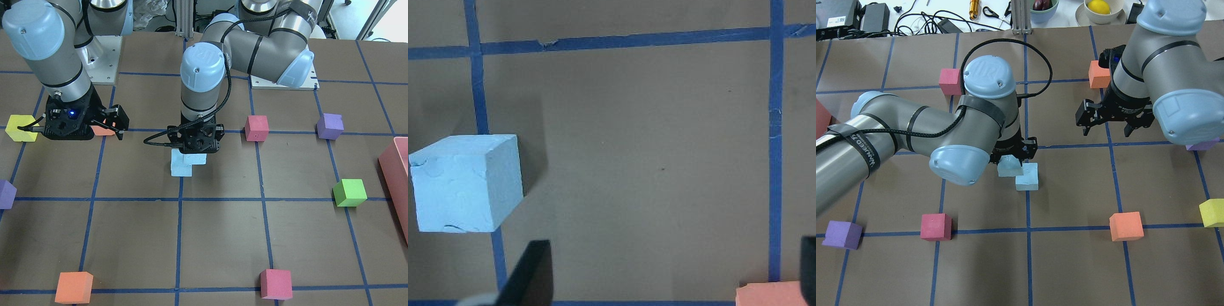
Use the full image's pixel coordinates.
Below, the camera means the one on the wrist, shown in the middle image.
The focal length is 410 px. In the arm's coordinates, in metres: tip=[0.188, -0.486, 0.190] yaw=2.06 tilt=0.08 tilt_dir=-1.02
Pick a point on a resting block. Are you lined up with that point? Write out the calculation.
Resting block: at (465, 183)
Going straight down, the gripper lands at: (675, 143)
Error right in the picture ≈ -0.154 m
Error up in the picture ≈ -0.018 m
Picture right, in the arm's axes = (cos(yaw), sin(yaw)) = (cos(2.06), sin(2.06)) = (-0.470, 0.883)
Picture up, in the arm's axes = (-sin(yaw), cos(yaw)) = (-0.883, -0.470)
Move = error right * picture right + error up * picture up = -0.154 * (-0.470, 0.883) + (-0.018) * (-0.883, -0.470) = (0.088, -0.128) m
Goal = tip + move = (0.188, -0.486) + (0.088, -0.128) = (0.276, -0.614) m
Distance to move = sqrt(0.088^2 + (-0.128)^2) = 0.155 m
Lined up (within 0.02 m)? 0.155 >= 0.02, so no
